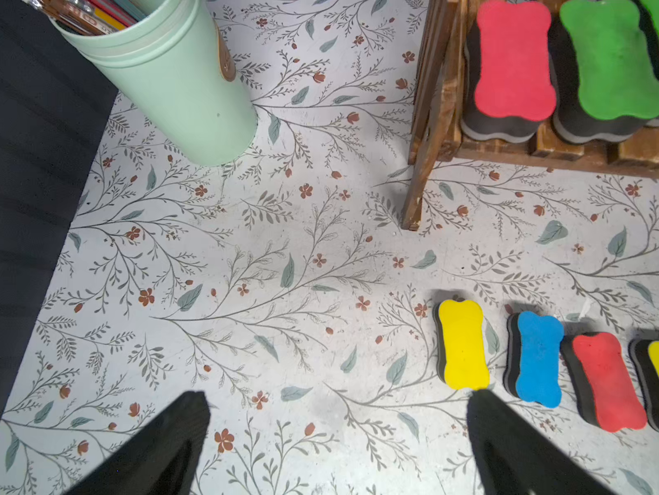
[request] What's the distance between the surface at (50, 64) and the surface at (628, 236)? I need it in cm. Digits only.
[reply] 65.8
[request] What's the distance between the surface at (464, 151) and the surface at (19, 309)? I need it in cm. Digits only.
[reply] 47.4
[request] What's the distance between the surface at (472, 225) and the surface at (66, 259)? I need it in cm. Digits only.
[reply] 46.5
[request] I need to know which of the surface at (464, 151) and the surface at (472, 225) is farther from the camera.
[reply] surface at (472, 225)
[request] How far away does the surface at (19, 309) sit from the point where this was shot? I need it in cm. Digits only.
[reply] 31.8
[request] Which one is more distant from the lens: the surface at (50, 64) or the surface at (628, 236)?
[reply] surface at (50, 64)
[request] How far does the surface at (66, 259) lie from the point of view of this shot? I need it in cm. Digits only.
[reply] 33.1
